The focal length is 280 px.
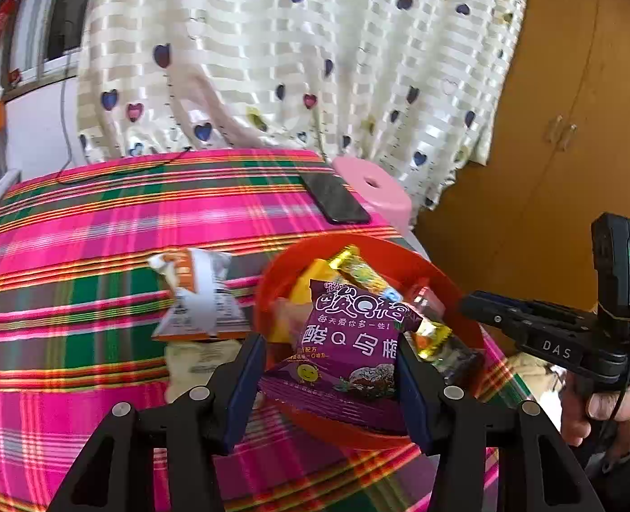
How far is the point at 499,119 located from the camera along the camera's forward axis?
2.371 ft

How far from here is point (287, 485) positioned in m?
0.148

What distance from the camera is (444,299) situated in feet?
0.939

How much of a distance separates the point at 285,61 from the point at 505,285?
3.196ft

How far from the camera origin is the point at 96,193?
1.157 ft

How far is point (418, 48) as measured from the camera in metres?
0.582

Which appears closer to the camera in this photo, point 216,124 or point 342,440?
point 342,440

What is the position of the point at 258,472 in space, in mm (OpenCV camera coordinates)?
(-42, 154, 151)

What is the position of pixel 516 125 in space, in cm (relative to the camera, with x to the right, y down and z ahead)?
(67.0, -45.1, 67.3)

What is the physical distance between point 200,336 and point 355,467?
0.165m

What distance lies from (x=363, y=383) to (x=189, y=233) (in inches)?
11.90

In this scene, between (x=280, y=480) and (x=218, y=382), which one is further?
(x=280, y=480)

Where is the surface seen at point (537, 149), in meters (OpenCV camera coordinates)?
(0.710, -0.354, 0.628)

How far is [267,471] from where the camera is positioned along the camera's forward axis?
0.504ft

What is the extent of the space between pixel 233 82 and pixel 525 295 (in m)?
1.060

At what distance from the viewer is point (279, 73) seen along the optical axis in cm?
56.2

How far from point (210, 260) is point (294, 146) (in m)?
0.527

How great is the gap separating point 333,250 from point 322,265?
0.156ft

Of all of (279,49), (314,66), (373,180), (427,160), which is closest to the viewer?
(279,49)

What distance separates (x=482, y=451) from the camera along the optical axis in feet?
0.151

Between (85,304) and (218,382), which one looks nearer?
(218,382)

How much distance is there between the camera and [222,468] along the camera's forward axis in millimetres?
147

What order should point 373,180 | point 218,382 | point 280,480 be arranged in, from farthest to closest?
1. point 373,180
2. point 280,480
3. point 218,382
